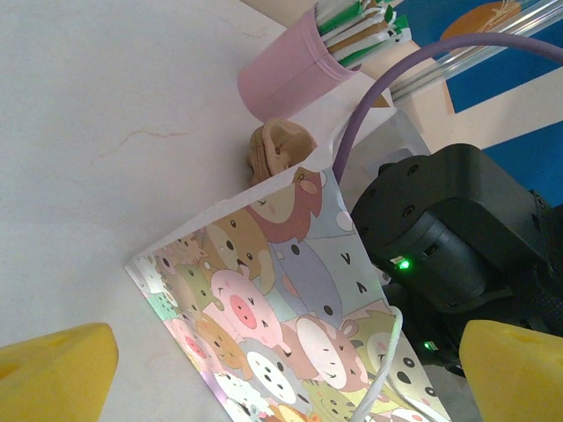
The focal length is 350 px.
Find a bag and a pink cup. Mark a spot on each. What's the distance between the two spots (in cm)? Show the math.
Bag: at (265, 287), depth ~ 20.6 cm
Pink cup: at (296, 70), depth ~ 45.3 cm
Difference in the image plane ~ 23.2 cm
Depth difference = 45.3 - 20.6 = 24.7 cm
Total distance = sqrt(difference in the image plane**2 + depth difference**2) = sqrt(23.2**2 + 24.7**2) = 33.9 cm
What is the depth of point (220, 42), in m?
0.52
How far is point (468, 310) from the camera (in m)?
0.18
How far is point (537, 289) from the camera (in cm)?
14.9
